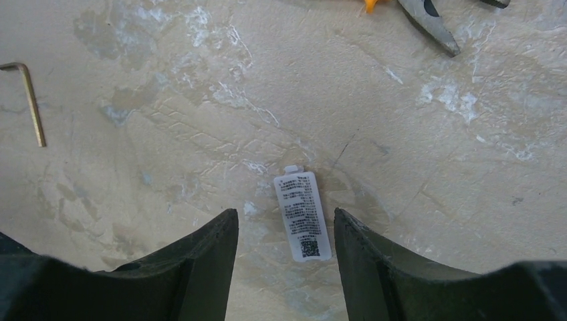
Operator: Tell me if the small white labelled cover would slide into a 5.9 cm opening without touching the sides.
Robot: Yes
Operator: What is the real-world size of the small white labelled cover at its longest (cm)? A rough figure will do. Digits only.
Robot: 6
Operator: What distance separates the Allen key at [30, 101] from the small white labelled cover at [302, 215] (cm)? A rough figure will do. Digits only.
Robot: 21
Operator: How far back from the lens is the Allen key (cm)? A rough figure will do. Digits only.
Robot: 21
